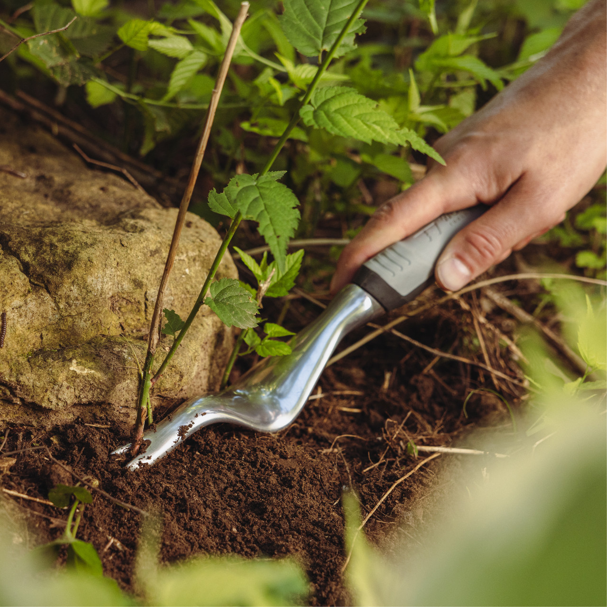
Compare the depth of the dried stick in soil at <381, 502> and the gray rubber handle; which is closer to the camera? the dried stick in soil
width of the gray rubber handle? 3.4 cm
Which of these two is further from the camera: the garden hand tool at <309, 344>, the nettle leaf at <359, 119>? the garden hand tool
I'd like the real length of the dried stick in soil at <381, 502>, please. 8.2 cm
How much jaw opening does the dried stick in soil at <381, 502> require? 0.2 cm
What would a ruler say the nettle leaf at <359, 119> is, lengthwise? 6.9 cm
